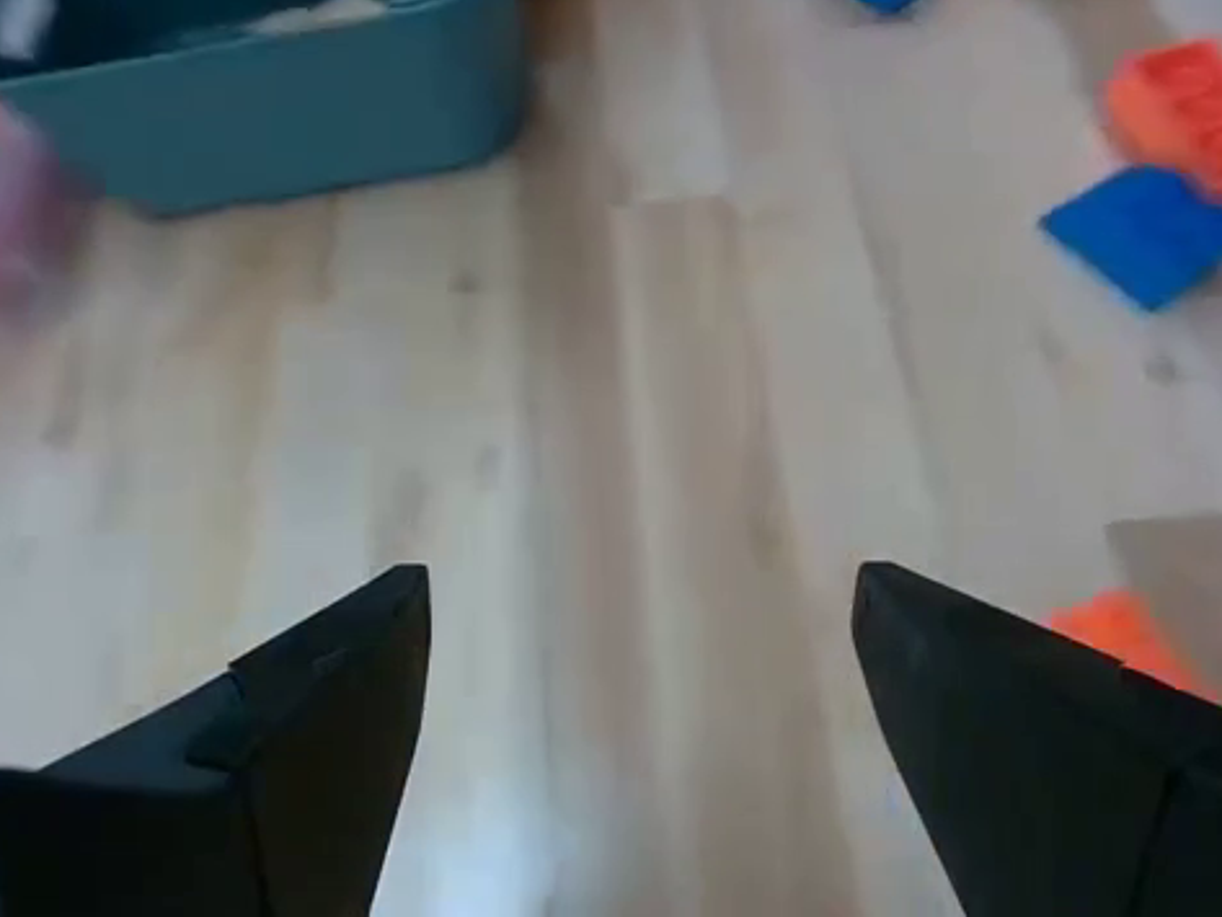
Operator: Express, in the camera's frame, the shift needed to bring the orange block at (x=1194, y=120) to the location of the blue block at (x=1156, y=236): left/right, up/down, forward/back.
A: 2.2 centimeters left / 4.2 centimeters up / 1.3 centimeters back
B: 2.2 centimeters right / 4.2 centimeters up / 1.3 centimeters back
C: 2.2 centimeters right / 4.2 centimeters down / 1.3 centimeters back
D: 2.2 centimeters left / 4.2 centimeters down / 1.3 centimeters back
Robot: D
Operator: Is a finger opening of 2 centimeters too small for the blue block at (x=1156, y=236)?
A: Yes
B: No
Robot: A
